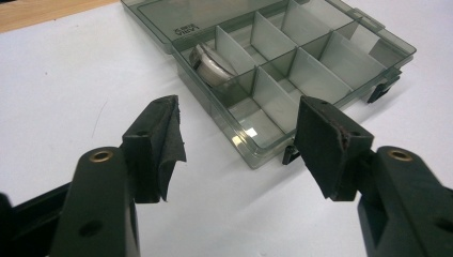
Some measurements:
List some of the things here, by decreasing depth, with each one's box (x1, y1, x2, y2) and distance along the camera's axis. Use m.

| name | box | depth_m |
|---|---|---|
| clear plastic compartment box | [122, 0, 416, 168] | 0.236 |
| round silver metal object | [189, 44, 236, 87] | 0.187 |

